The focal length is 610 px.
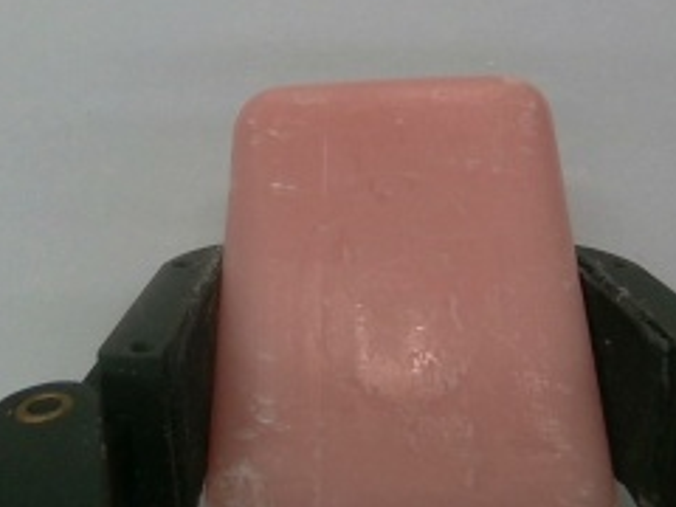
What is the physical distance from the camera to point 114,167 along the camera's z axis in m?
0.13

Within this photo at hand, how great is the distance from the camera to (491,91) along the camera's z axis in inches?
3.41

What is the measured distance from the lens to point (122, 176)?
0.13 meters

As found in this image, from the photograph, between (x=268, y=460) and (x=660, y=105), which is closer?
(x=268, y=460)

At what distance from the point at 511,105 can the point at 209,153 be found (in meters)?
0.07

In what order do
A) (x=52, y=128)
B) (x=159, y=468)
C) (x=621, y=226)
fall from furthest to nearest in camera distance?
(x=52, y=128)
(x=621, y=226)
(x=159, y=468)

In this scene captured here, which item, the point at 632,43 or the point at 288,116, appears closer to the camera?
the point at 288,116

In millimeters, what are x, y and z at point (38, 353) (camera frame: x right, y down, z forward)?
(-56, 19, 114)

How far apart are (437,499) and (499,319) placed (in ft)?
0.07

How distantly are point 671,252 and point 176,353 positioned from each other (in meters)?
0.09

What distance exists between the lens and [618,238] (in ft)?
0.37

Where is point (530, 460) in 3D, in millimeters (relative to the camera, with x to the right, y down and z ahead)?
(21, 23, 67)

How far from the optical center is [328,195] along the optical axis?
3.21 inches

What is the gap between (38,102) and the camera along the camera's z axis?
0.460 ft

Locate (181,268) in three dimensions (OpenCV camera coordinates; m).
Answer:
(-0.022, 0.002, 0.085)

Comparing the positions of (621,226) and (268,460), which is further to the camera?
(621,226)

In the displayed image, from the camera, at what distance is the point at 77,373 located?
112 millimetres

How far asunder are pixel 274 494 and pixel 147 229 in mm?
71

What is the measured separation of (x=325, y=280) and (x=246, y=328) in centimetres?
1.1

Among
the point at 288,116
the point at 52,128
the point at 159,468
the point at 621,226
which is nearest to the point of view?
the point at 159,468

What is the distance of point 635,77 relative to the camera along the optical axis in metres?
0.13

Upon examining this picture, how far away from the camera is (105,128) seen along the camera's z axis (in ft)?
0.44
